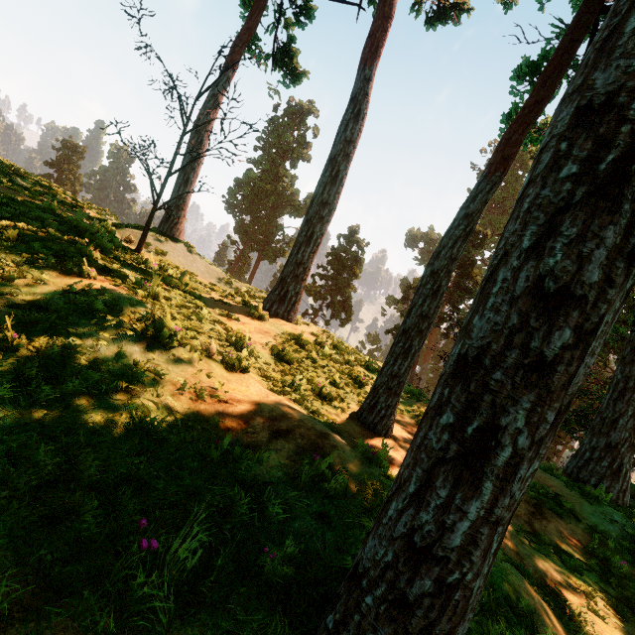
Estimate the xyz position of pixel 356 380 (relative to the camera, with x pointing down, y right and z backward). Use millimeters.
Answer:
(1898, 1180, -9562)

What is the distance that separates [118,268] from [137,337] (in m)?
3.50

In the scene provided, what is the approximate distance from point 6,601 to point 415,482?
2.33 meters

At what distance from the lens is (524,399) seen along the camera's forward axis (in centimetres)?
151

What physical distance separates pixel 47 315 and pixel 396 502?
15.2 ft

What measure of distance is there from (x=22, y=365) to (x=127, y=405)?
3.51 feet

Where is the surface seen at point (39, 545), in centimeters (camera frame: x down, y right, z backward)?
(148, -181, -207)

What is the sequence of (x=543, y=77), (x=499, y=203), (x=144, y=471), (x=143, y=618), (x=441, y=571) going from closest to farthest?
(x=441, y=571) < (x=143, y=618) < (x=144, y=471) < (x=543, y=77) < (x=499, y=203)

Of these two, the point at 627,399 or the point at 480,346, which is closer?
the point at 480,346

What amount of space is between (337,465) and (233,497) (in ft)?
4.43

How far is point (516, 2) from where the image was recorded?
16516 mm

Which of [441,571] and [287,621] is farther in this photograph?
[287,621]

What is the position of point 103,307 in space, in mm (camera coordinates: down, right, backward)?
(-151, -3091, -4590)

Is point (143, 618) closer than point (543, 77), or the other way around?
point (143, 618)

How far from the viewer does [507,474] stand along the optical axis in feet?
5.07

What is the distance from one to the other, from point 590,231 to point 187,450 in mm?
3556

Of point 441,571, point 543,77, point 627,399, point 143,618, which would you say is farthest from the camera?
point 627,399

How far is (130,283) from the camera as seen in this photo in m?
6.77

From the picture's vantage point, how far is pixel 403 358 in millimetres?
6887

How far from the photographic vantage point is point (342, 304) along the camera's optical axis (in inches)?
1763

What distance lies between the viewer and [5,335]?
3.49 m

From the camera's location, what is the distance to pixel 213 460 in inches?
126

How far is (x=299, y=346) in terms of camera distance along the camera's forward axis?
10.1m
